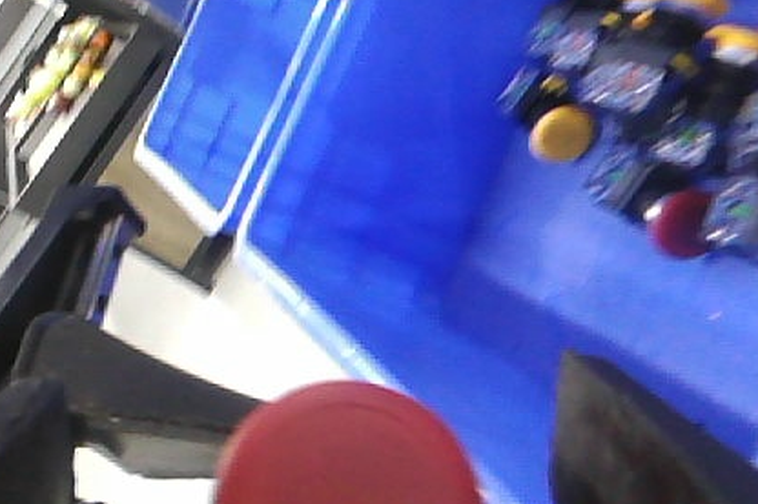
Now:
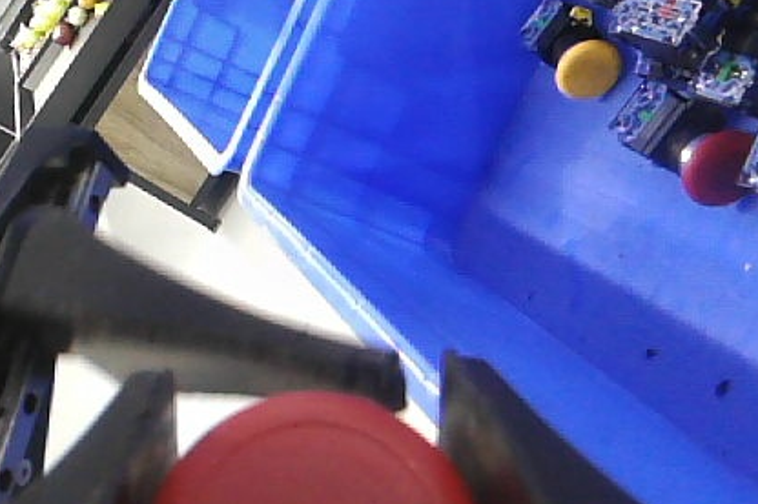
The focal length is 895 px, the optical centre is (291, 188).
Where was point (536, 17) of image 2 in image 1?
[513, 86]
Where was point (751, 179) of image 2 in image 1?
[715, 233]
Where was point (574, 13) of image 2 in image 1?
[548, 83]
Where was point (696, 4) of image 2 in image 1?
[657, 75]
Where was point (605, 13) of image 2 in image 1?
[576, 83]
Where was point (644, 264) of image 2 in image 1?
[619, 316]
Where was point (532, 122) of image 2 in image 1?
[513, 184]
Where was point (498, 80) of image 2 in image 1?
[480, 145]
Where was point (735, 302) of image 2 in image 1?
[702, 349]
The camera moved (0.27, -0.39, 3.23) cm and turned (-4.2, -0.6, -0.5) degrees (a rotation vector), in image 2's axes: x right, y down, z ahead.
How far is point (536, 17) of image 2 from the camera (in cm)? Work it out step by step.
Same point in image 1: (513, 86)
Lens distortion: small
With the camera's turn undone = (513, 86) rotated by (4.2, 0.6, 0.5) degrees = (527, 21)
Shift in x = 527 - 536 = -9 px, too small to triangulate
Depth ≈ 57.3 cm
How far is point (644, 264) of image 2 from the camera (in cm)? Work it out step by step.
Same point in image 1: (619, 316)
Lens distortion: small
With the camera's turn undone = (619, 316) rotated by (4.2, 0.6, 0.5) degrees = (626, 253)
Shift in x = 626 - 644 = -18 px
Pixels from centre = 626 - 291 = 335 px
Depth = (focal length * move right - pixels from centre * move ahead) / shift = (895 * 0.27 - 335 * 3.23) / (-18) = (241.65 - 1082.05) / (-18) = -840.4 / (-18) = 46.7 cm
